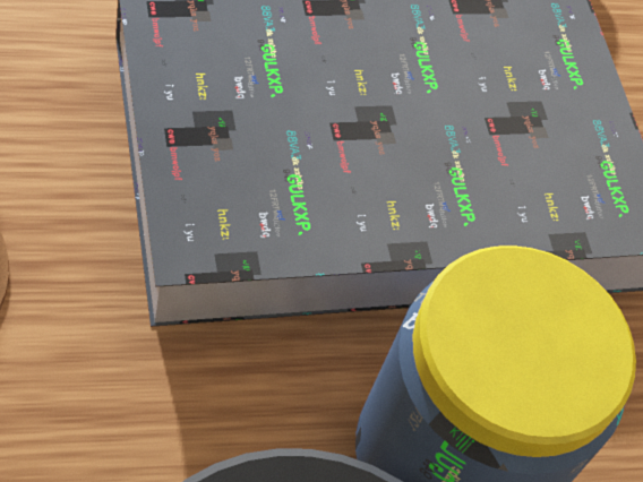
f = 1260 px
Measured in 3D, the distance from the surface at <462, 61> to the jar at <499, 389> is 23 centimeters.
The distance between the lens and the book at <375, 145> is 59 centimeters.
Between the jar at <499, 389> and the surface at <597, 458>, the greater distance from the camera belongs to the surface at <597, 458>.
From the lens, the surface at <288, 401> is about 55 centimeters away.
The estimated depth of the surface at <526, 312> from the camera is 46 centimeters.
A straight line from the book at <375, 145> to the surface at <597, 458> would be 17 centimeters long.
The surface at <163, 172> sits 56 centimeters from the camera.
Seen from the camera, the surface at <459, 151> lies at a depth of 59 centimeters.
